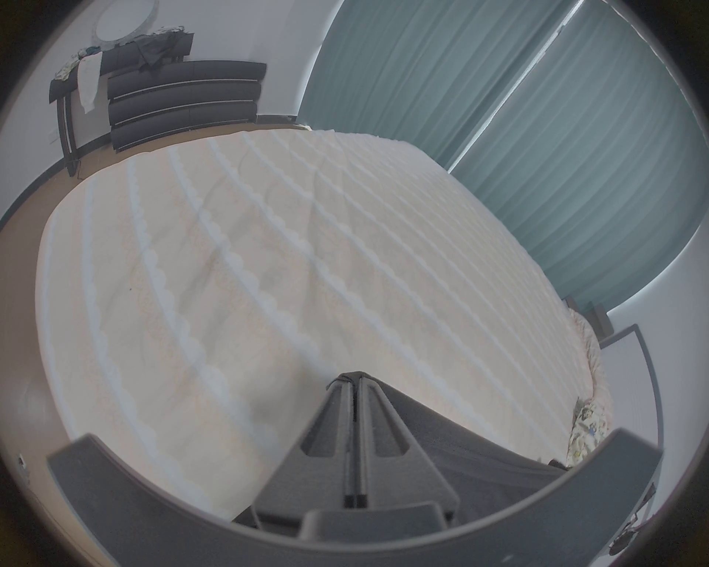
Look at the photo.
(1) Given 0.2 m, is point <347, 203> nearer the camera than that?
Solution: no
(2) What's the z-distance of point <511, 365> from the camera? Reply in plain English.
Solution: Its depth is about 0.281 m.
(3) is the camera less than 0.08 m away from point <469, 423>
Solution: no
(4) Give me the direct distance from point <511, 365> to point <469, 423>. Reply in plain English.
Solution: approx 0.178 m
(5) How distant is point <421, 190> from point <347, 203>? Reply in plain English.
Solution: It's about 0.337 m.
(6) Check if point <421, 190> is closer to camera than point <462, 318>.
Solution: no
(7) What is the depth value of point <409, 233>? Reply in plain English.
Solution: I'd say 0.350 m.
